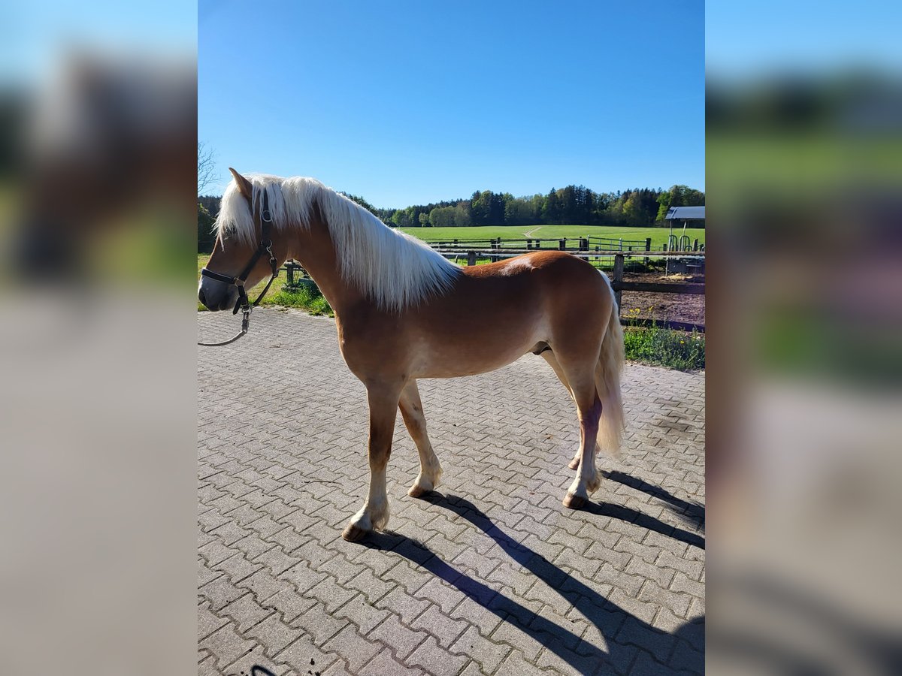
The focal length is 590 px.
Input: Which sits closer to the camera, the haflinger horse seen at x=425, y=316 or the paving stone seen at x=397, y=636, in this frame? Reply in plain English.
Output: Looking at the haflinger horse seen at x=425, y=316 and the paving stone seen at x=397, y=636, the camera sits closer to the paving stone.
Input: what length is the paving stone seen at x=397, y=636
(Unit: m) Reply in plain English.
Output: Based on the photo, the length of the paving stone seen at x=397, y=636 is estimated at 0.19 m.
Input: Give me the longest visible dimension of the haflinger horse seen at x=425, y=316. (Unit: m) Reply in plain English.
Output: At its longest, the haflinger horse seen at x=425, y=316 measures roughly 2.18 m.
